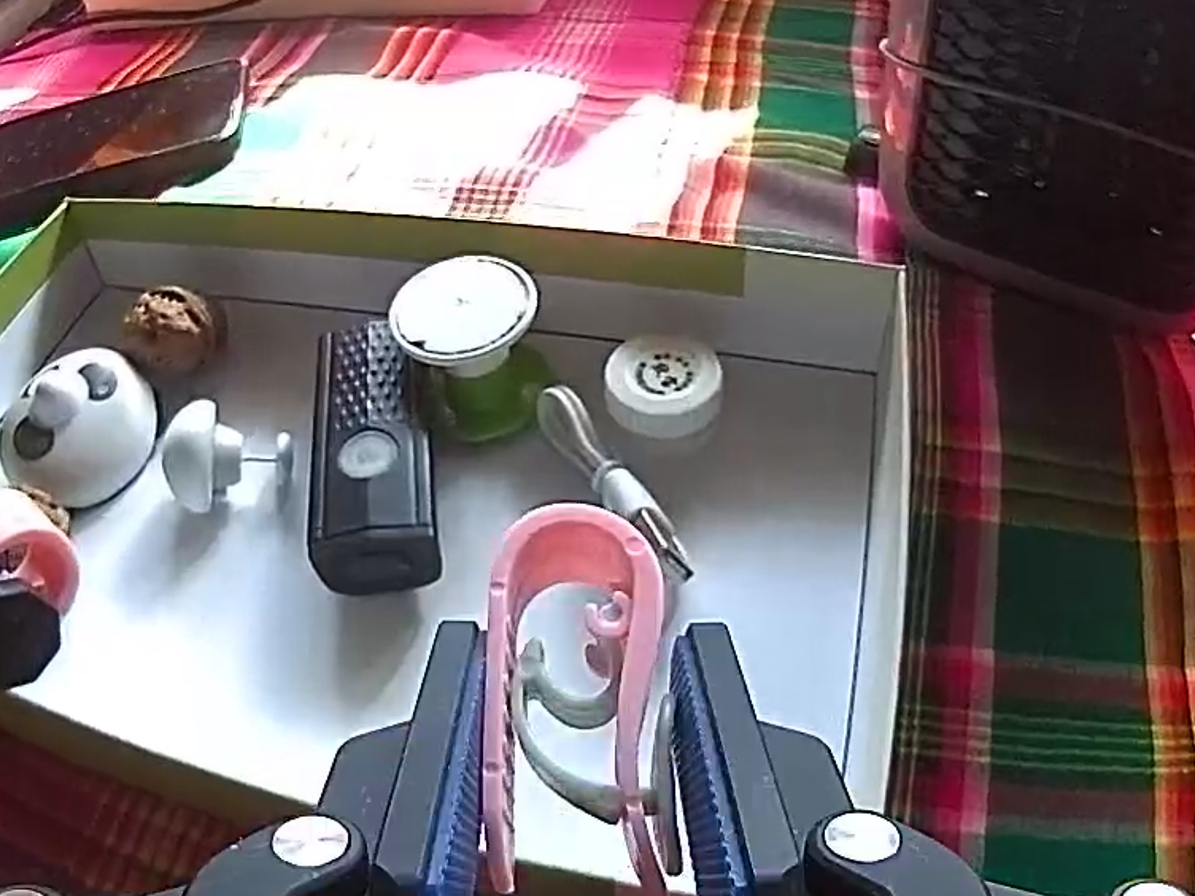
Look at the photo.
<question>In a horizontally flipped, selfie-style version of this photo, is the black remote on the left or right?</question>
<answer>right</answer>
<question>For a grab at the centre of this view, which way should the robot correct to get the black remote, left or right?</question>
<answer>left</answer>
